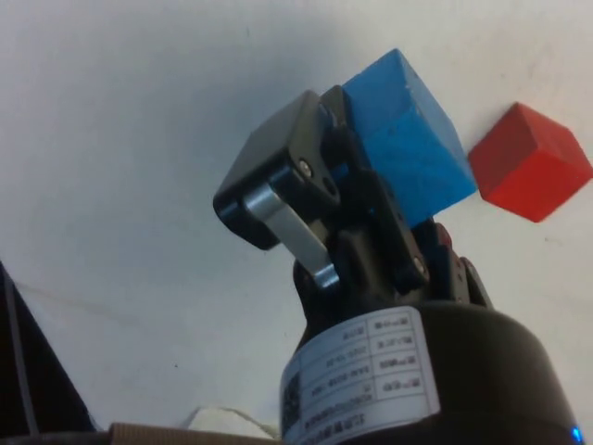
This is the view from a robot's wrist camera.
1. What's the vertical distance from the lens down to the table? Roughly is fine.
The camera is at 0.33 meters.
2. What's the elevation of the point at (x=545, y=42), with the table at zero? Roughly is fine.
It's 0.00 meters up.
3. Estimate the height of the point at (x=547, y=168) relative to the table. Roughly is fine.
Its height is 0.05 meters.
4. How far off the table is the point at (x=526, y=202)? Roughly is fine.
It's 0.05 meters up.
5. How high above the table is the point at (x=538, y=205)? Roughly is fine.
It's 0.05 meters up.
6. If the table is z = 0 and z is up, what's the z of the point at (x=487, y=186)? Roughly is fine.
It's 0.04 meters up.
